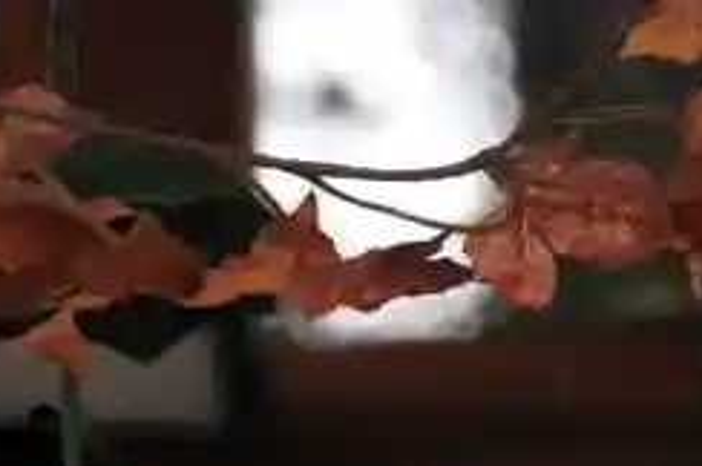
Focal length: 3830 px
Relative to the camera, pixel [527, 188] sits at a depth of 116 cm.
The camera is separated from the curled dry leaf seen at [326, 271] by 117 cm.
Between pixel [559, 179] and pixel [266, 407], the one lying at greater depth is pixel [266, 407].
The camera sees pixel [525, 461] at a depth of 158 cm.
